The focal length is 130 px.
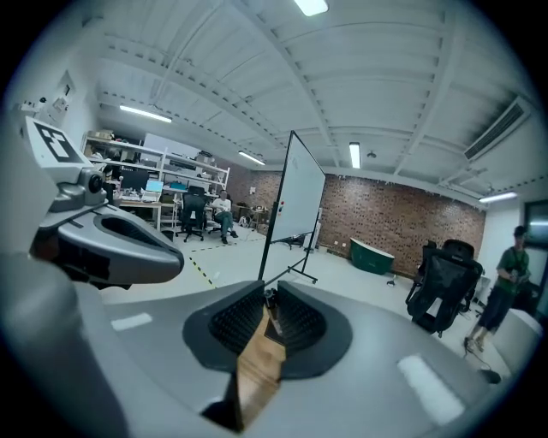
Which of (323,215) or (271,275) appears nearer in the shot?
(271,275)

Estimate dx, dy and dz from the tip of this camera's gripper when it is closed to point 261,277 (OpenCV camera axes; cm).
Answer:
(-9.0, 45.2, 90.7)

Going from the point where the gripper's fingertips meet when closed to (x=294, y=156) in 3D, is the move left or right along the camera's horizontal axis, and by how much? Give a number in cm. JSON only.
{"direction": "right", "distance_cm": 18.4}

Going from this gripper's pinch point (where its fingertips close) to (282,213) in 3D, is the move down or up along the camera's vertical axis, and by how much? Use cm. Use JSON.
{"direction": "up", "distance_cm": 8.3}

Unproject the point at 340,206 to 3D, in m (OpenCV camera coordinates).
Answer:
(2.042, -0.321, 3.656)

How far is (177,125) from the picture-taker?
8.654 feet

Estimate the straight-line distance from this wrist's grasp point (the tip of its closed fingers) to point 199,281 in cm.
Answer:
181.8

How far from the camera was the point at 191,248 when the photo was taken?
2.204 meters

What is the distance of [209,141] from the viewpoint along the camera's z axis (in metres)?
3.555

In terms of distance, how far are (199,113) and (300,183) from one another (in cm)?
307.2

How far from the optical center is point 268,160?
4820 millimetres

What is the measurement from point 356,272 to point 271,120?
3.937 metres

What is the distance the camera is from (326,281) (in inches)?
82.78

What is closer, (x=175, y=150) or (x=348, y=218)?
(x=348, y=218)

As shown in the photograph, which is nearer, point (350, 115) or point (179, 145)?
point (350, 115)

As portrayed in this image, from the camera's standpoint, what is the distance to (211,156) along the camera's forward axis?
11.195 ft

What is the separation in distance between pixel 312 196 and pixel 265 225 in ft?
9.957

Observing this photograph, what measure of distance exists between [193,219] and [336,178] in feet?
13.424

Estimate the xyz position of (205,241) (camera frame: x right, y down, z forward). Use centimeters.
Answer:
(-152.1, 55.7, 269.6)

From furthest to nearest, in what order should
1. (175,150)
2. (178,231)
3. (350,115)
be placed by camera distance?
(175,150) → (178,231) → (350,115)

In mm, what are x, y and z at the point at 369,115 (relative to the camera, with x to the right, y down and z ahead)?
(1589, -1689, 1494)

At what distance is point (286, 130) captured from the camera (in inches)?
106.57

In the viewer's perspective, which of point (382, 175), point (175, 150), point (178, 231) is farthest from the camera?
point (175, 150)

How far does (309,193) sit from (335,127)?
1.907 meters

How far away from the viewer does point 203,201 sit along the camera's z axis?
8.090 ft

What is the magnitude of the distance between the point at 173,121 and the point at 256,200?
3830mm

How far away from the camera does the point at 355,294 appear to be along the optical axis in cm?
172.3
